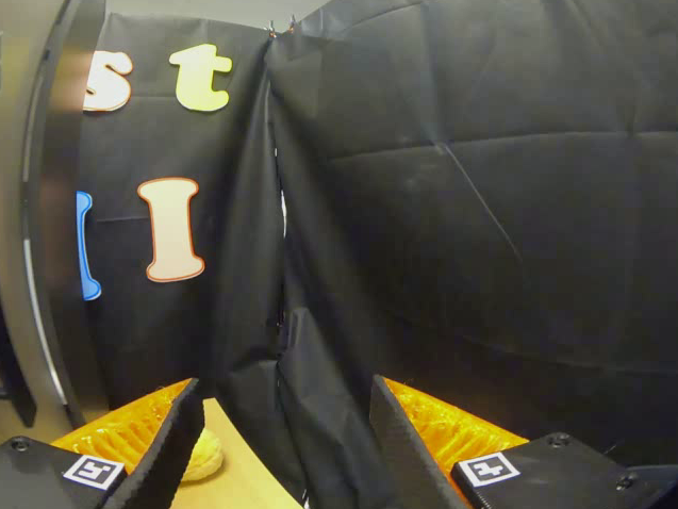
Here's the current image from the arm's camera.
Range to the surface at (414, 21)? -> 54.9 cm.
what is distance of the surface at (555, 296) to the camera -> 44.6 cm.
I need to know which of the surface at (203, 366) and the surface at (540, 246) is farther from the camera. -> The surface at (203, 366).
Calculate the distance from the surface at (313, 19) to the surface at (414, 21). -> 44.1 cm.
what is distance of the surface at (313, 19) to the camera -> 81.4 cm.
